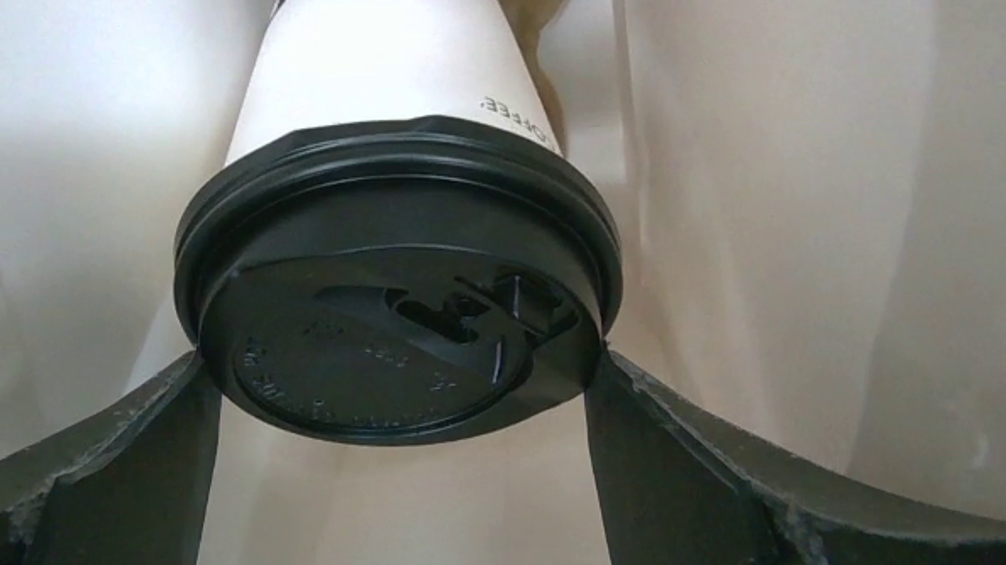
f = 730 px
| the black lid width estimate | 8.1cm |
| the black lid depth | 12.2cm |
